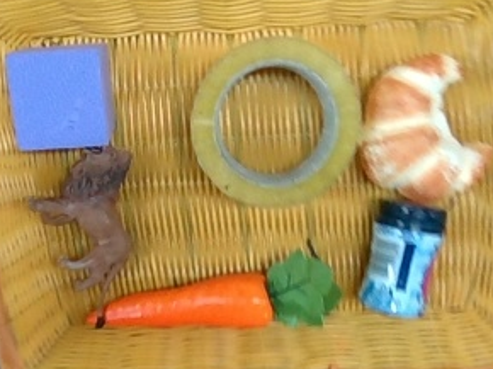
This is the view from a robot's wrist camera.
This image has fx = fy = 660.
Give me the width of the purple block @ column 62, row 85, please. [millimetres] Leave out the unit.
63
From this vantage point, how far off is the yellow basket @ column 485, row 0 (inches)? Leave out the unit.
16.8
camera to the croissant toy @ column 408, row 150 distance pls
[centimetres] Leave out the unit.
43.3
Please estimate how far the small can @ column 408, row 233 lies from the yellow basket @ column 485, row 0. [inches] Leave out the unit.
6.3
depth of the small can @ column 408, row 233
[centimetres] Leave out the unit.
45.1
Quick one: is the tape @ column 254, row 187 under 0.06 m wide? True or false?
False
